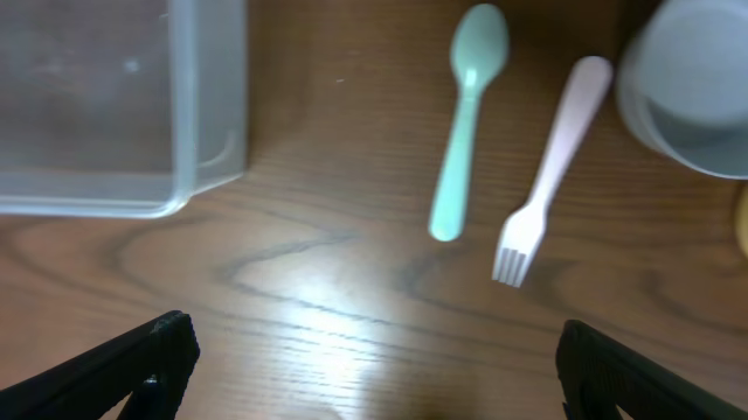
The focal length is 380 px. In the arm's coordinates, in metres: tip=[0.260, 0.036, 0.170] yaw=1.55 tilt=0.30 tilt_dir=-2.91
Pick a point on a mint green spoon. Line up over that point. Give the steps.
Mint green spoon: at (482, 35)
Where the gripper would land: (391, 223)
Error right in the picture ~ 0.056 m
Error up in the picture ~ 0.126 m
Picture right, in the arm's axes = (cos(yaw), sin(yaw)) = (cos(1.55), sin(1.55)) = (0.021, 1.000)
Picture up, in the arm's axes = (-sin(yaw), cos(yaw)) = (-1.000, 0.021)
Move = error right * picture right + error up * picture up = 0.056 * (0.021, 1.000) + 0.126 * (-1.000, 0.021) = (-0.125, 0.059) m
New position = tip + move = (0.260, 0.036) + (-0.125, 0.059) = (0.135, 0.095) m
Length of the move = sqrt((-0.125)**2 + 0.059**2) = 0.138 m
Already lined up (within 0.02 m)? 0.138 >= 0.02, so no
